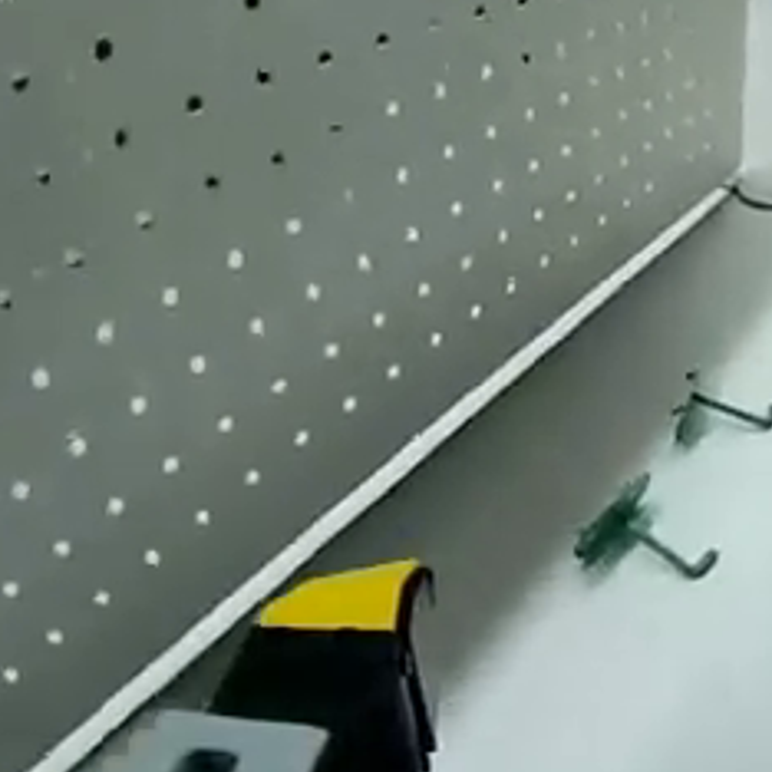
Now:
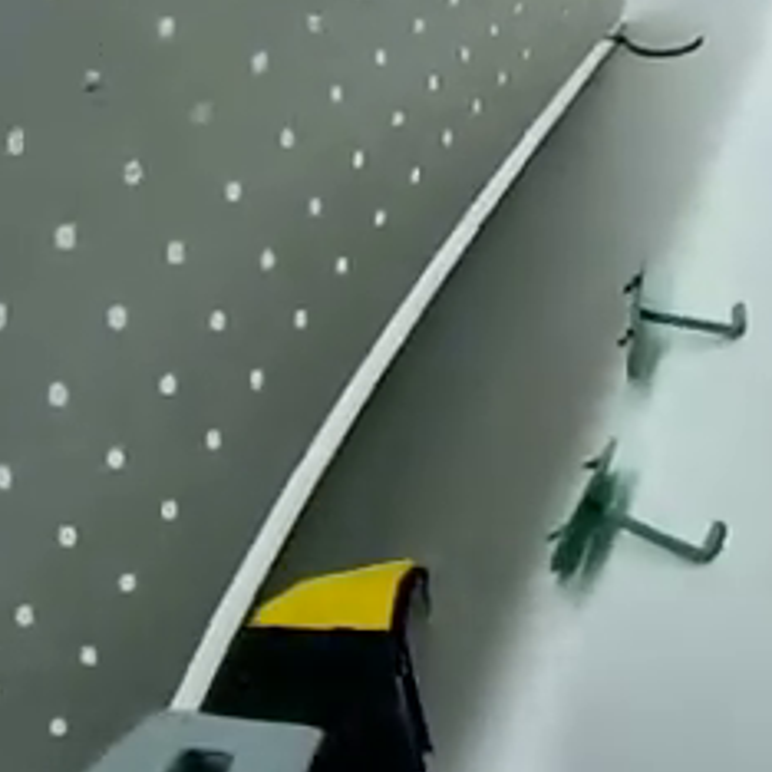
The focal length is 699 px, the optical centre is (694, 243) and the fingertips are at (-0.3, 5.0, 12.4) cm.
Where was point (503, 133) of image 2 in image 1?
[612, 253]
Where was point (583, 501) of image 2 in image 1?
[611, 509]
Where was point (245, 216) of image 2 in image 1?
[362, 287]
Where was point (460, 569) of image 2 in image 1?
[467, 587]
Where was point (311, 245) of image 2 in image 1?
[412, 318]
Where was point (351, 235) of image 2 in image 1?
[448, 320]
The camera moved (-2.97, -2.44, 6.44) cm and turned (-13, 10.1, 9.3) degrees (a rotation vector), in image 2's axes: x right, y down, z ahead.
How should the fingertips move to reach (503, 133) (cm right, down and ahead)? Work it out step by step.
In image 1: (612, 253)
Lens distortion: too large to triangulate
Depth ≈ 31.8 cm
Right of the camera ≈ -9.0 cm
Down from the camera ≈ -5.2 cm
From the fingertips = (right, down, depth) - fingertips = (-9.0, -5.2, 31.8) - (-0.3, 5.0, 12.4) = (-8.7, -10.2, 19.4) cm
Between the fingers? no
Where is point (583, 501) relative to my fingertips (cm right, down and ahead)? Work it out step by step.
In image 1: (611, 509)
Lens distortion: noticeable, but triangulation still works here
Corrected for the turn = (611, 509) rotated by (13, -10.1, -9.3) degrees = (522, 364)
Shift in y = 364 - 501 = -137 px
Pixels from centre = 364 - 243 = 121 px
Depth = (focal length * move down - pixels from centre * move ahead) / shift = (699 * (-2.44) - 121 * 6.44) / (-137) = (-1705.56 - 779.24) / (-137) = -2484.8 / (-137) = 18.1 cm
Right of the camera ≈ -3.1 cm
Down from the camera ≈ 7.1 cm
From the fingertips = (right, down, depth) - fingertips = (-3.1, 7.1, 18.1) - (-0.3, 5.0, 12.4) = (-2.8, 2.1, 5.7) cm
Between the fingers? no
